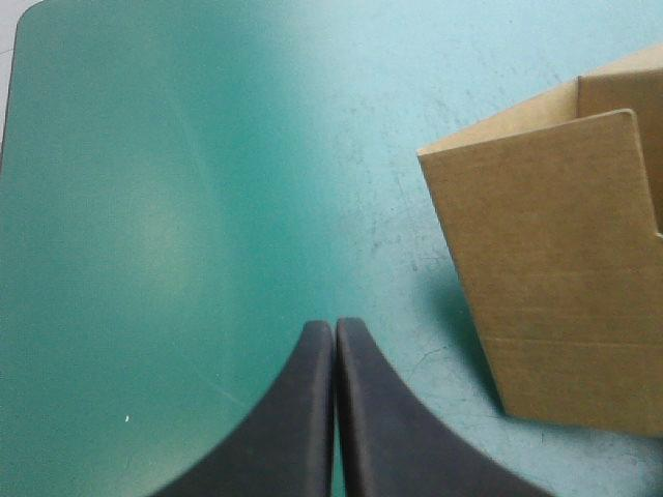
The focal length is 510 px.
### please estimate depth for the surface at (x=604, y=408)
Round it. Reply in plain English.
Estimated at 24 cm.

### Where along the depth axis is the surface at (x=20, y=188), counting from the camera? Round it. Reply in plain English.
Roughly 44 cm.

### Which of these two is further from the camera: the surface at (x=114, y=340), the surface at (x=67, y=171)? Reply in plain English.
Probably the surface at (x=67, y=171).

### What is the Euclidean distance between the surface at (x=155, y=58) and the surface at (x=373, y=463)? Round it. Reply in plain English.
Around 48 cm.

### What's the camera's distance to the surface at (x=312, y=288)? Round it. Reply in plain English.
Roughly 36 cm.

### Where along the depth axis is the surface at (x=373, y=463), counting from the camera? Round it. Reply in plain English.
Roughly 6 cm.

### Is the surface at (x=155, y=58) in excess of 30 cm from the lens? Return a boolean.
true

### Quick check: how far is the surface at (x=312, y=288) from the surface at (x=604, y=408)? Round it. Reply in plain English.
Straight line: 19 cm.

